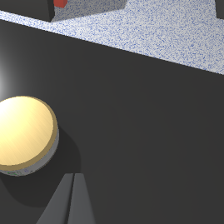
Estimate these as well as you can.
1. What's the distance from my viewpoint to point (49, 7)? Use mm.
about 1351 mm
2. Is the can near (17, 135) further away from the camera than point (138, 45)? Answer yes or no.
no
3. Work out how far point (5, 125) is from the camera's viewpoint. Use mm.
about 183 mm
4. how far is the can near (17, 135) from point (5, 125) in real life
Use mm.
about 19 mm
